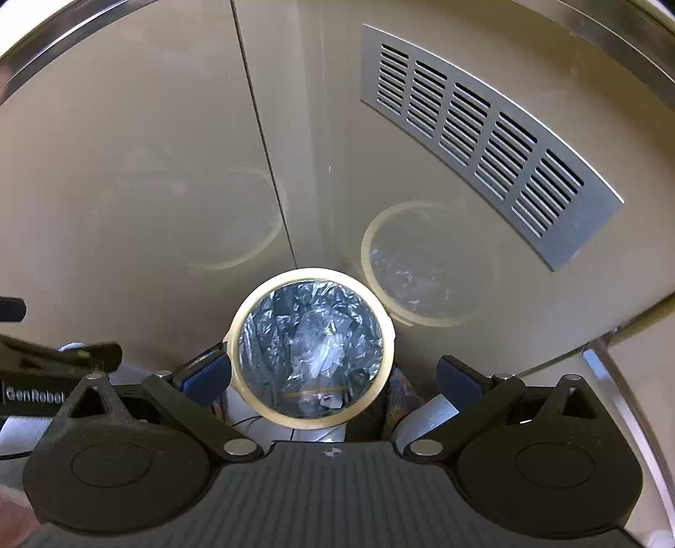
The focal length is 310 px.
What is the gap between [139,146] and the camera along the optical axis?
0.892 ft

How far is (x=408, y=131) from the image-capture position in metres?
0.26

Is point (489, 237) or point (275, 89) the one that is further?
point (275, 89)

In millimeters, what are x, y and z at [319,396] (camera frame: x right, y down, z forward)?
(-34, 242, 635)

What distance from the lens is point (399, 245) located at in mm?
401

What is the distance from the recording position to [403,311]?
515 millimetres

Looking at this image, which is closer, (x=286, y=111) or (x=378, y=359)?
(x=286, y=111)

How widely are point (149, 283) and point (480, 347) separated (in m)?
0.50

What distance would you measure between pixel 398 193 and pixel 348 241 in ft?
0.70

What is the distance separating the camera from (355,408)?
496mm

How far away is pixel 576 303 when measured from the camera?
0.18 meters

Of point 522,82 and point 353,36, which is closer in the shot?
point 522,82

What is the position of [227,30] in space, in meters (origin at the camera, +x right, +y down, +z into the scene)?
(-0.108, -0.253, 0.226)

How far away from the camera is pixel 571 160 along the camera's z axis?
0.14 m

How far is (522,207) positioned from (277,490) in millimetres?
227

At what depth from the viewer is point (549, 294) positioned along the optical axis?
0.679ft

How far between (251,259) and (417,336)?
0.33m
